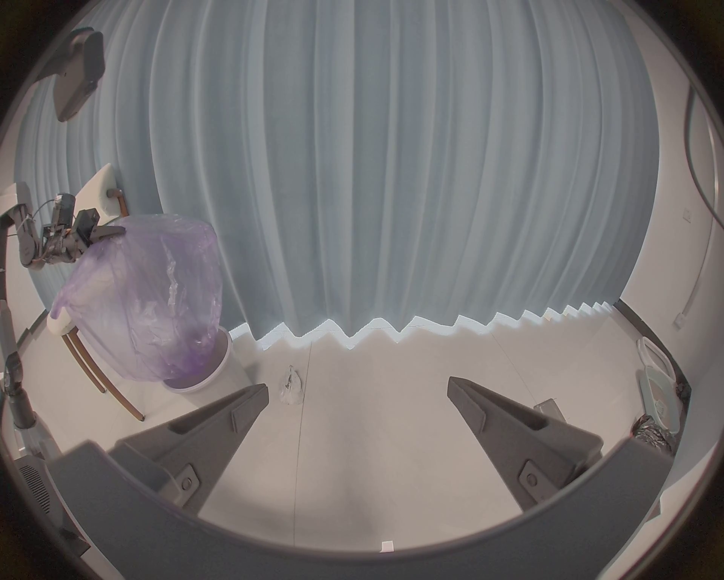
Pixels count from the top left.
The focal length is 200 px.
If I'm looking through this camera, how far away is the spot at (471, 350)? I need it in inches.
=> approx. 28.2 in
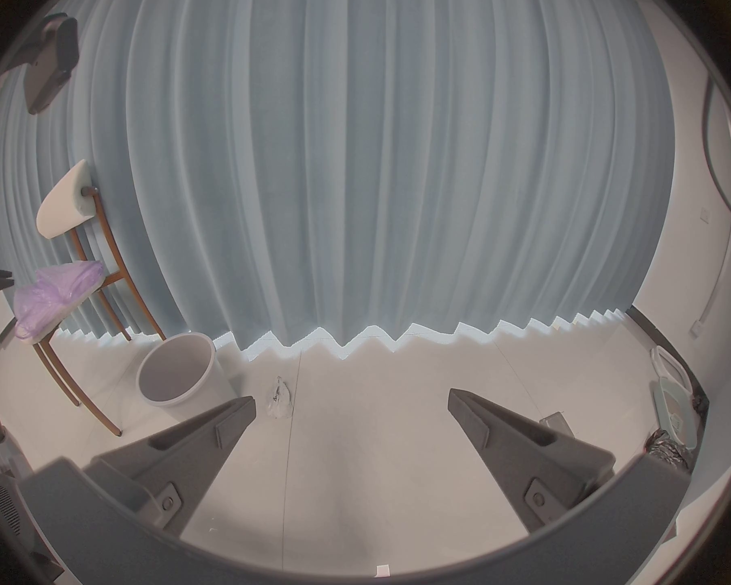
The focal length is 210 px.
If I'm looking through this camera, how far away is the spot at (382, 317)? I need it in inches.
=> approx. 29.7 in
